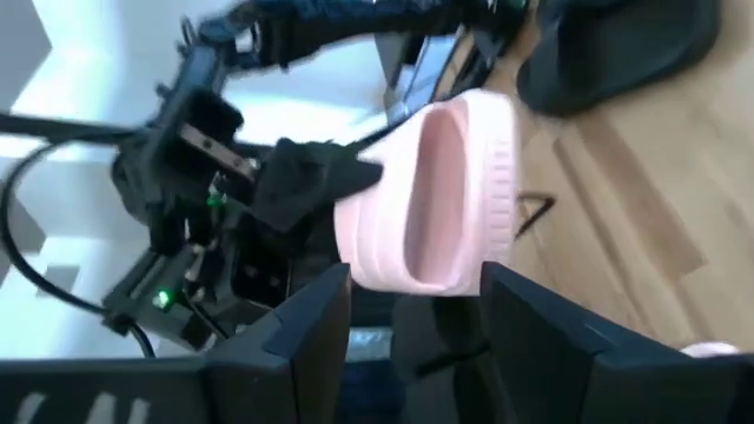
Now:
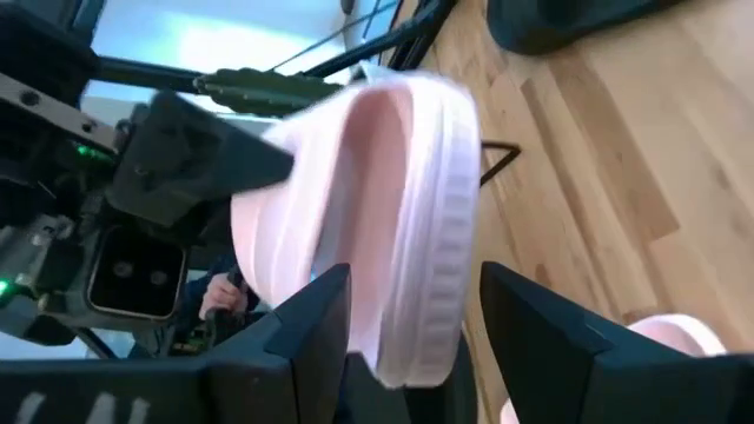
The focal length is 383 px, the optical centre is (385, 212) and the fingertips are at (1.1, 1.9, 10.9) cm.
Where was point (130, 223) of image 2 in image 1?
[255, 237]
